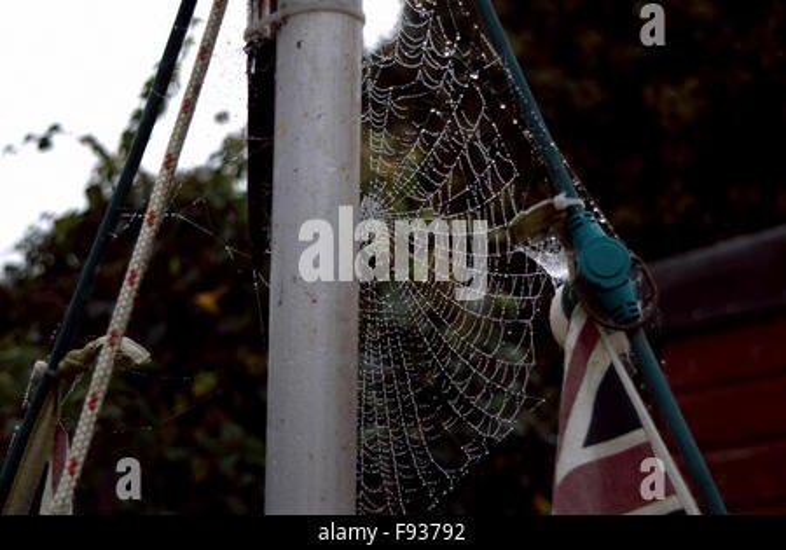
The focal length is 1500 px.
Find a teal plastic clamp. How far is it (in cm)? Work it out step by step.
Location: (603, 268)
Endpoints: (573, 206), (631, 322)
Apparent size = √((631 - 573)² + (322 - 206)²) = 130 px
True size ≈ 7.3 cm
Distance = focal length × true size / apparent size = 1500 × 7.3 / 130 = 84.2 cm
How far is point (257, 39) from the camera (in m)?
1.003
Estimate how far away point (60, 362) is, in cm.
89.4
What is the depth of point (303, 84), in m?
0.910
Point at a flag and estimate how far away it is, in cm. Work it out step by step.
Location: (608, 435)
Endpoints: (575, 308), (633, 512)
Apparent size = √((633 - 575)² + (512 - 308)²) = 212 px
True size ≈ 11.8 cm
Distance = focal length × true size / apparent size = 1500 × 11.8 / 212 = 83.5 cm
